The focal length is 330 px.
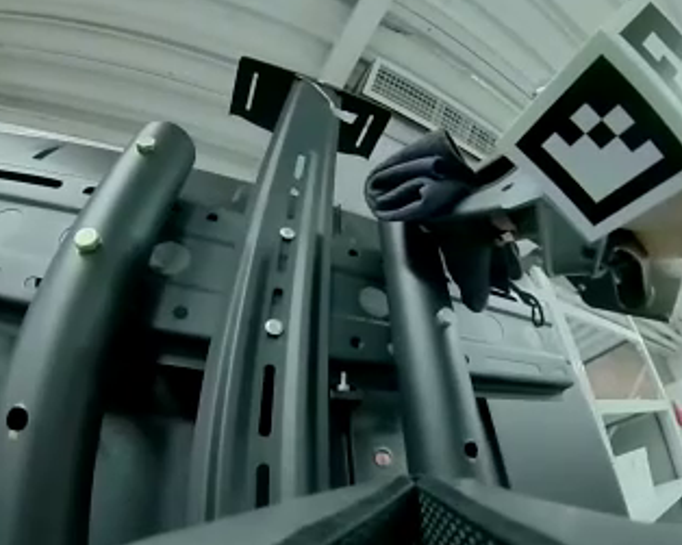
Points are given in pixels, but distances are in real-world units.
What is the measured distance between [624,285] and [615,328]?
1602 mm

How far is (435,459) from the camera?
0.515 ft

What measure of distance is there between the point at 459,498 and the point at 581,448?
44.8 cm

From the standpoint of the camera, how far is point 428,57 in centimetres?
137.1

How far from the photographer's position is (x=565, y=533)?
0.154ft

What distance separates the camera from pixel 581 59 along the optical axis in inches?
3.35

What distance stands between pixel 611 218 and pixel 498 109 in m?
1.771

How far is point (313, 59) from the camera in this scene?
1.431 m

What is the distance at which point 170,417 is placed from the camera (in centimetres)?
20.5

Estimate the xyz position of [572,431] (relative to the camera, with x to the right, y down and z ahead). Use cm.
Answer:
(33.1, 22.8, 36.4)

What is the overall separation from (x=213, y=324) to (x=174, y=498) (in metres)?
0.113

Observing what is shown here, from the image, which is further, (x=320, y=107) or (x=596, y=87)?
(x=320, y=107)

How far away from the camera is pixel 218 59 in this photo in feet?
4.717

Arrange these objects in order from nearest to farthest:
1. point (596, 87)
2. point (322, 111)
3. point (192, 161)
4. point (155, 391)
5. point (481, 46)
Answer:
point (596, 87)
point (155, 391)
point (192, 161)
point (322, 111)
point (481, 46)

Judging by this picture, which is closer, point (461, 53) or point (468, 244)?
point (468, 244)

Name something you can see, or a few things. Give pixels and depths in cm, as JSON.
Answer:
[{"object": "cloth", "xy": [418, 170], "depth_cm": 21.0}]

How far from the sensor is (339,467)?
0.215m

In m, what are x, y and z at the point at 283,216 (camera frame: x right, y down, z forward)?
(-0.050, -0.049, 0.286)
